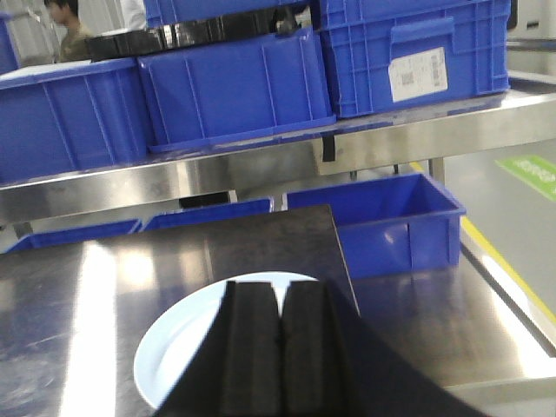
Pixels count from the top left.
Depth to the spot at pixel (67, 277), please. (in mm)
Estimated at 573 mm.

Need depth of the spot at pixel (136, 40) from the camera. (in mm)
751 mm, roughly.

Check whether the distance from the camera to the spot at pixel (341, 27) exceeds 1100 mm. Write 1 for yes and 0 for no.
0

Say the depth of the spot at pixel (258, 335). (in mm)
I'd estimate 94 mm.

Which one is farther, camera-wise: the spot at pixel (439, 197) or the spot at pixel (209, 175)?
It's the spot at pixel (439, 197).

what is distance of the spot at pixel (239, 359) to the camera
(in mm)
Estimated at 87 mm.

